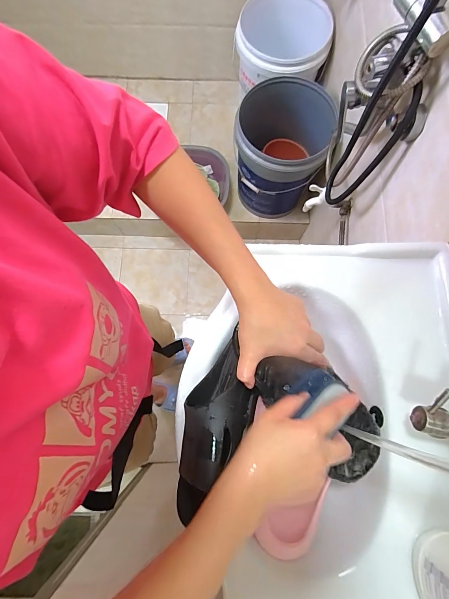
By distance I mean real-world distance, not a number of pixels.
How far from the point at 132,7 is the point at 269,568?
1639 mm

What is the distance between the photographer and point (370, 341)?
43.9 centimetres

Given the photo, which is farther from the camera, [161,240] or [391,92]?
[161,240]

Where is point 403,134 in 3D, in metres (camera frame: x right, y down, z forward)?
(0.335, -0.307, 0.559)

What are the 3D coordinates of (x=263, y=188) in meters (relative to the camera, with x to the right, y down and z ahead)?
(0.132, -0.375, 1.011)

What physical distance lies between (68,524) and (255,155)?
155.0cm

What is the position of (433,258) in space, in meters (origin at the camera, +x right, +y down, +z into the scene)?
(0.313, -0.061, 0.449)

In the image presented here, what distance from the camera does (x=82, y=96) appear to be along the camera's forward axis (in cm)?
21.6

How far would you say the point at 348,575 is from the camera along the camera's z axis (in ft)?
1.208

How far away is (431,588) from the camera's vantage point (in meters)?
0.329

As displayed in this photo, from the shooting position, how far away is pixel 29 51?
19.6cm

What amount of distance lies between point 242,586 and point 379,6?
1.222 meters

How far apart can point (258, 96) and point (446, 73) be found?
26.53 inches

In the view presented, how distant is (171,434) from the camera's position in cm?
115.2

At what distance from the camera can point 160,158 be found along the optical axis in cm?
26.8

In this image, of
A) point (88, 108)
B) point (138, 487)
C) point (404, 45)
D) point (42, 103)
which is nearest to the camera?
point (42, 103)

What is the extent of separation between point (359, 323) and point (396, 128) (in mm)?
376

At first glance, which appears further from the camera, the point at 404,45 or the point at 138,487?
the point at 138,487

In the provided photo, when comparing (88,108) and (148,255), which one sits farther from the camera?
(148,255)

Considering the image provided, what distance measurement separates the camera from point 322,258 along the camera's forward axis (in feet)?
1.522

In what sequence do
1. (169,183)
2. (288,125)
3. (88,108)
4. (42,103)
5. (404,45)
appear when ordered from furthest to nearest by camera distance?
(288,125)
(404,45)
(169,183)
(88,108)
(42,103)

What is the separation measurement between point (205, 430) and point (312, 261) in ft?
0.955

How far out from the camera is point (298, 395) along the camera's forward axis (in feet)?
1.037
